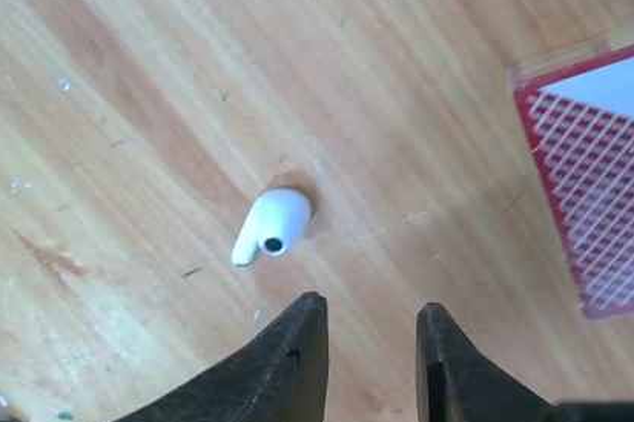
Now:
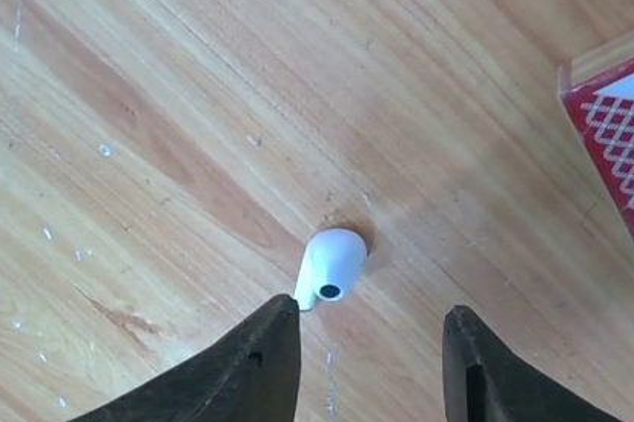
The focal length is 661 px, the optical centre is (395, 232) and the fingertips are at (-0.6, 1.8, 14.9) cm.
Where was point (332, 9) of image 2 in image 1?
out of view
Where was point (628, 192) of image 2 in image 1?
[555, 180]
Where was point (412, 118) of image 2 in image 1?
[371, 95]
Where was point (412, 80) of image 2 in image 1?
[377, 60]
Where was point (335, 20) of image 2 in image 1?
out of view
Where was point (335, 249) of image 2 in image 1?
[281, 209]
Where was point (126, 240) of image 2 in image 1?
[70, 177]
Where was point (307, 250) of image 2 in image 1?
[254, 208]
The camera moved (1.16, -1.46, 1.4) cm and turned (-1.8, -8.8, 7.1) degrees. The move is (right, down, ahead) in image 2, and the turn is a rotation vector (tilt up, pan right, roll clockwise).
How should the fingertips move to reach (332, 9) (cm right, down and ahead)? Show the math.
Match in image 1: out of view, so can't triangulate
Estimated depth ~ 14.7 cm
Right of the camera = (x - centre x) * depth / focal length = (332 - 395) * 14.7 / 661 = -1.4 cm
Down from the camera = (y - centre y) * depth / focal length = (9 - 232) * 14.7 / 661 = -5.0 cm
From the fingertips = (right, down, depth) - fingertips = (-1.4, -5.0, 14.7) - (-0.6, 1.8, 14.9) = (-0.8, -6.8, -0.2) cm
Is that point where the fingertips would close? no
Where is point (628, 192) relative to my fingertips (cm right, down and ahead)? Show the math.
Match in image 1: (555, 180)
Lens distortion: small
With the camera's turn undone = (555, 180) rotated by (1.8, 8.8, -7.1) degrees = (658, 129)
Shift in y = 129 - 192 = -63 px
Pixels from centre = 129 - 232 = -103 px
Depth = (focal length * move down - pixels from centre * move ahead) / shift = (661 * (-1.46) - (-103) * 1.4) / (-63) = (-965.06 - (-144.2)) / (-63) = -820.86 / (-63) = 13.0 cm
Right of the camera = (x - centre x) * depth / focal length = (628 - 395) * 13.0 / 661 = 4.6 cm
Down from the camera = (y - centre y) * depth / focal length = (192 - 232) * 13.0 / 661 = -0.8 cm
From the fingertips = (right, down, depth) - fingertips = (4.6, -0.8, 13.0) - (-0.6, 1.8, 14.9) = (5.2, -2.6, -1.9) cm
Is that point where the fingertips would close? no
